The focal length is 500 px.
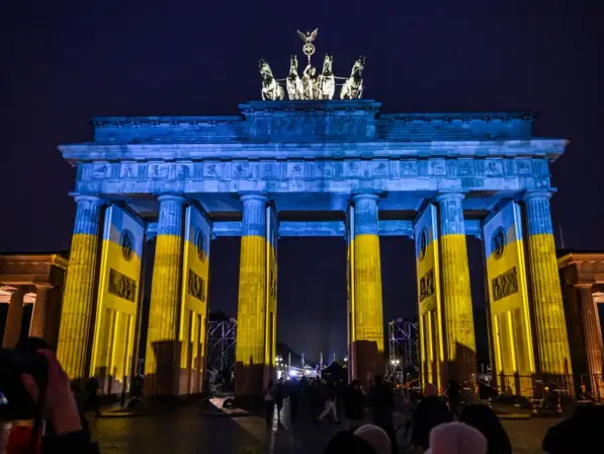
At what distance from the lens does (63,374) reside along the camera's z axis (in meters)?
3.37

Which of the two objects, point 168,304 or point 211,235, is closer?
point 168,304

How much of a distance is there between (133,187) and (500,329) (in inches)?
1040

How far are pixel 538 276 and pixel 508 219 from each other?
16.4 feet

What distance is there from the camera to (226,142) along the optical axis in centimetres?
3159

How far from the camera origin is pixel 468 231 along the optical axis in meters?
38.8

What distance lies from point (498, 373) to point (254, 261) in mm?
18349

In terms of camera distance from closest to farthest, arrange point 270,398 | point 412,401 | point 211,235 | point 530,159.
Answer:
point 270,398, point 412,401, point 530,159, point 211,235

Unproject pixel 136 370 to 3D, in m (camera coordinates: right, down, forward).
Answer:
(-12.10, 10.43, 36.67)

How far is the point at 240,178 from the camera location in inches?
1253

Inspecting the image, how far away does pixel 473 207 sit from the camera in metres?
35.5

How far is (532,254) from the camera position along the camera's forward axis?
1175 inches

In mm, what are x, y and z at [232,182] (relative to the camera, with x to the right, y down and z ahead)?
(-4426, -2793, 31822)

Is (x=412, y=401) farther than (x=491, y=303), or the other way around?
(x=491, y=303)

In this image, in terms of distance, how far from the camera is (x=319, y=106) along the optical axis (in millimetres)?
32209

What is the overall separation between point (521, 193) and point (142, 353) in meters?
60.8

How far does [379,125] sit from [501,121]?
7.79 m

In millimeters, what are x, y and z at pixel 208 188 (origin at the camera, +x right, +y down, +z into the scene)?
(-5877, -2399, 31710)

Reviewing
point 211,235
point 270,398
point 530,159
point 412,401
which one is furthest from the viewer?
point 211,235

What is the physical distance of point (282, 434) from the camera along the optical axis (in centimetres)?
1640

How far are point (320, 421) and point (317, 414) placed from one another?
743 mm

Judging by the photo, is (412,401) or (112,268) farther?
(112,268)

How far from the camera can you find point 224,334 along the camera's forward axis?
51.4m
